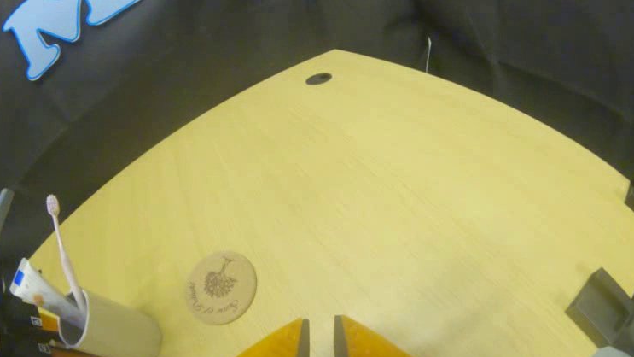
Prompt: What's the camera's distance to the cup at (115, 330)? Report lengths in cm. Round it.
Response: 16 cm.

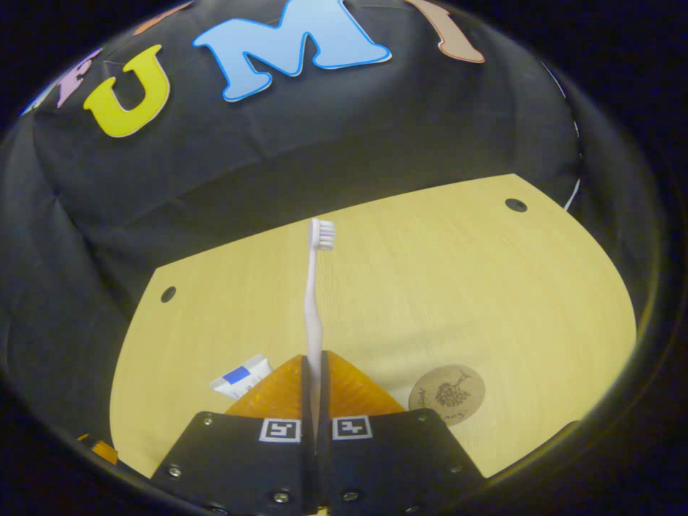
Prompt: What's the camera's distance to the surface at (327, 416)? Report lengths in cm. Round it.
Response: 7 cm.

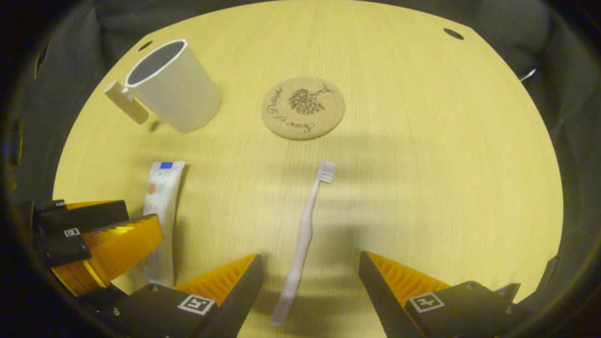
Prompt: What's the camera's distance to the coaster at (303, 107)? Report lengths in cm. Round it.
Response: 23 cm.

